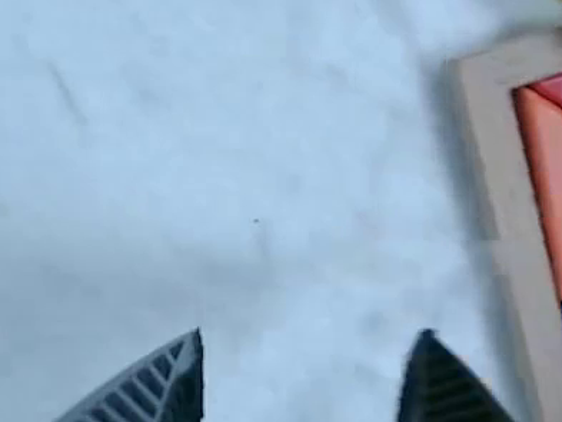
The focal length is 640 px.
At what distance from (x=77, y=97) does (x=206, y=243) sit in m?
0.046

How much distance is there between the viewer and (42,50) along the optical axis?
5.80 inches

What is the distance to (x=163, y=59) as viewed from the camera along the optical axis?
0.487 feet

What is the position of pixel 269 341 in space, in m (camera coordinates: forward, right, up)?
(0.163, -0.003, -0.033)

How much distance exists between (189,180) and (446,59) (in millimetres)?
66

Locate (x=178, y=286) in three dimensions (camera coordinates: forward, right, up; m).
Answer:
(0.159, -0.026, -0.019)

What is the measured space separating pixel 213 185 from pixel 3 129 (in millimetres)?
51

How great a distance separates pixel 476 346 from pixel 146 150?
9.8 cm

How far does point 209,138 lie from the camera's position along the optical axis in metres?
0.152

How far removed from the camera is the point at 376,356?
167mm

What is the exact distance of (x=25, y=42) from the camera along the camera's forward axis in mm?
147

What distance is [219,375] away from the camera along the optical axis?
16.4 centimetres

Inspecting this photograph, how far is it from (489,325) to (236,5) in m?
0.101

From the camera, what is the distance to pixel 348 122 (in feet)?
0.504

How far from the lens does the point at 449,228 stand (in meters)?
0.162

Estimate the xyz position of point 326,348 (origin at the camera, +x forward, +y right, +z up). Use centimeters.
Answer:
(16.5, 1.2, -3.5)

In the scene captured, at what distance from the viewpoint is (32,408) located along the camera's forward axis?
164mm

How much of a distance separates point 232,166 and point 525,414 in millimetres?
102
